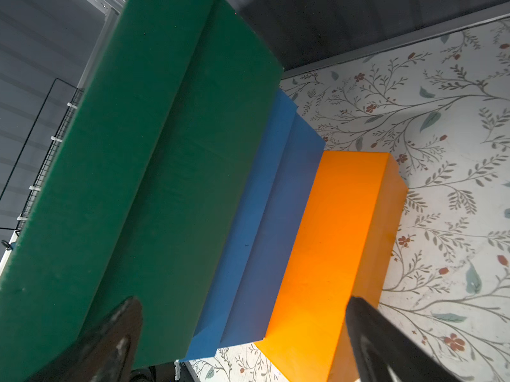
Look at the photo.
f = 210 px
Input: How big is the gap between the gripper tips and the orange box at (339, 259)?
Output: Roughly 169 millimeters.
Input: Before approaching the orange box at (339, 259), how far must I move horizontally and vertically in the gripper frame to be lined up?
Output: Right: 98 millimeters, down: 79 millimeters.
